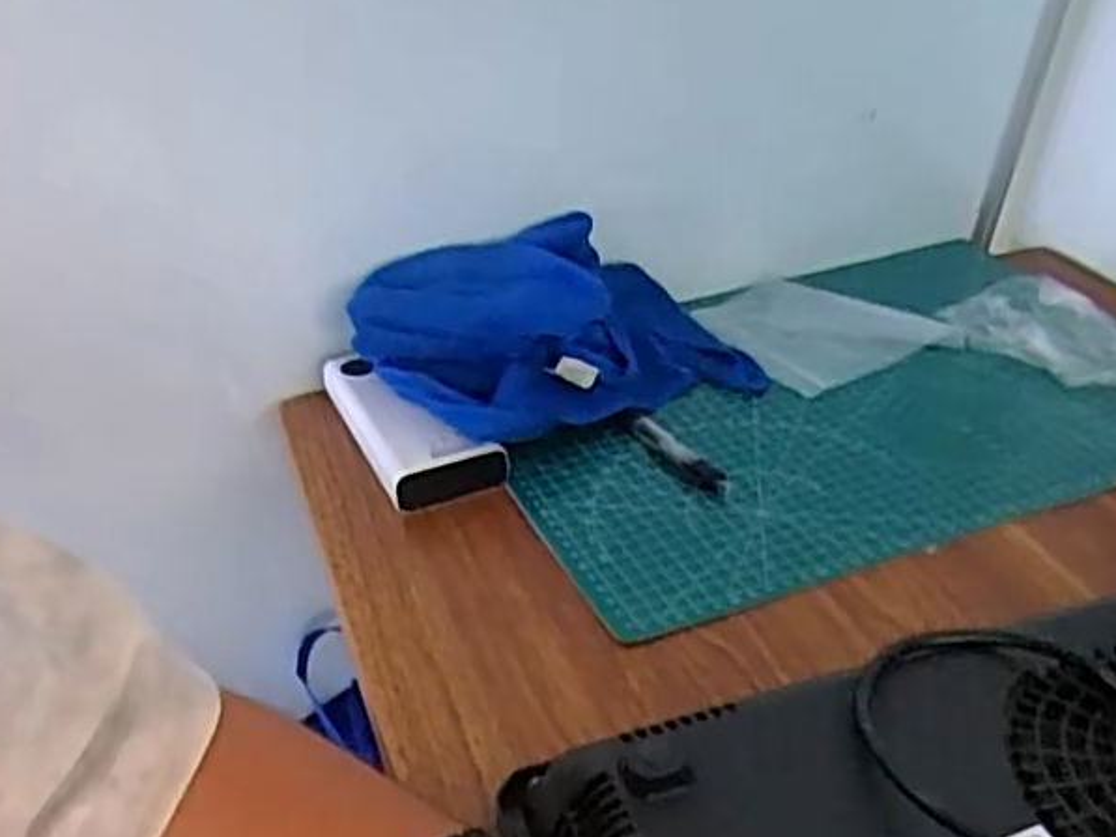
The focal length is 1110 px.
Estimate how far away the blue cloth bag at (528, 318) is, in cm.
67.6
